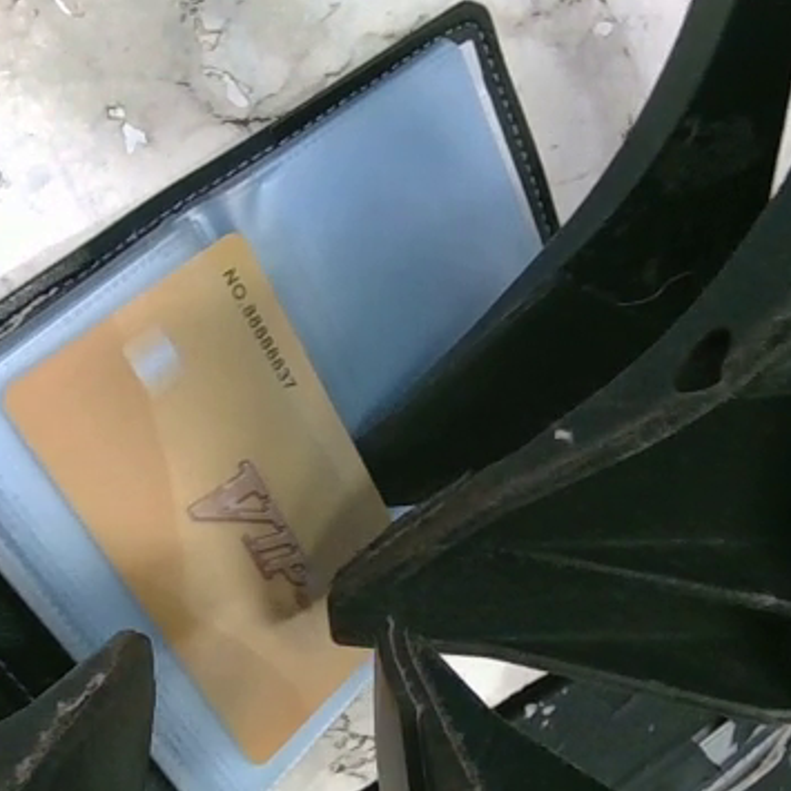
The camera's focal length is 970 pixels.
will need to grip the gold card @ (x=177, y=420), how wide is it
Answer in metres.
roughly 0.052 m
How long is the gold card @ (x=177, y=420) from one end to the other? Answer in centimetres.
About 8.4 cm.
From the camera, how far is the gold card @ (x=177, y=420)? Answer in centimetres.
17.2 cm, roughly.
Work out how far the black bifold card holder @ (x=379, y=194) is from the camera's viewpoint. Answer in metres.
0.190 m.
